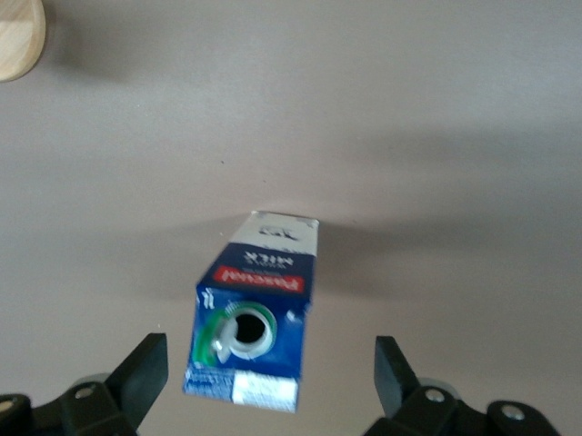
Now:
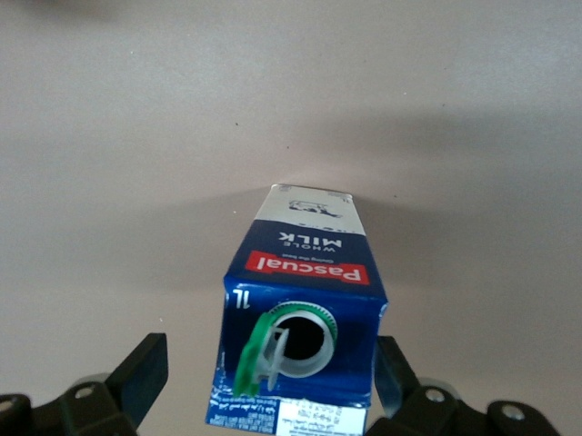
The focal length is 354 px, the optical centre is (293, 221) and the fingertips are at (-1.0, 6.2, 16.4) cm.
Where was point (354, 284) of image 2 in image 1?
[291, 291]
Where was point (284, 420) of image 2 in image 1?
[238, 390]
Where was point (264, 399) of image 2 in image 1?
[224, 374]
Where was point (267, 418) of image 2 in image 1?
[226, 389]
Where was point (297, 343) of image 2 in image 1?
[246, 333]
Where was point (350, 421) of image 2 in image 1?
[285, 391]
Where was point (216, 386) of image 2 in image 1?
[190, 363]
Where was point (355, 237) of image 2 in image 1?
[305, 256]
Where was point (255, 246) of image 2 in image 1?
[224, 263]
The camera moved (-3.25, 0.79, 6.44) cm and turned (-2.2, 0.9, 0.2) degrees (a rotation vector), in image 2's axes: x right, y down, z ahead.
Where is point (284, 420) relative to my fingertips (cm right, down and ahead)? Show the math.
In image 1: (238, 390)
Lens distortion: small
With the camera's turn undone = (238, 390) rotated by (2.2, -0.9, -0.2) degrees = (234, 374)
Disparity in x = 234 - 284 = -50 px
Pixels from centre = 234 - 293 = -59 px
Depth = (focal length * move right - pixels from centre * move ahead) / disparity = (354 * (-3.25) - (-59) * 6.44) / (-50) = (-1150.5 - (-379.96)) / (-50) = -770.54 / (-50) = 15.4 cm
Right of the camera = (x - centre x) * depth / focal length = (284 - 293) * 15.4 / 354 = -0.4 cm
Down from the camera = (y - centre y) * depth / focal length = (420 - 221) * 15.4 / 354 = 8.7 cm
Offset = (right, down, depth) - fingertips = (-0.4, 8.7, 15.4) - (-1.0, 6.2, 16.4) = (0.6, 2.5, -1.0) cm
Would closing now pinch that exact spot? no
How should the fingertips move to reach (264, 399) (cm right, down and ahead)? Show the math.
In image 1: (224, 374)
Lens distortion: small
With the camera's turn undone = (224, 374) rotated by (2.2, -0.9, -0.2) degrees = (220, 359)
Disparity in x = 220 - 264 = -44 px
Pixels from centre = 220 - 293 = -73 px
Depth = (focal length * move right - pixels from centre * move ahead) / disparity = (354 * (-3.25) - (-73) * 6.44) / (-44) = (-1150.5 - (-470.12)) / (-44) = -680.38 / (-44) = 15.5 cm
Right of the camera = (x - centre x) * depth / focal length = (264 - 293) * 15.5 / 354 = -1.3 cm
Down from the camera = (y - centre y) * depth / focal length = (399 - 221) * 15.5 / 354 = 7.8 cm
Offset = (right, down, depth) - fingertips = (-1.3, 7.8, 15.5) - (-1.0, 6.2, 16.4) = (-0.3, 1.6, -0.9) cm
Would closing now pinch that exact spot? maybe
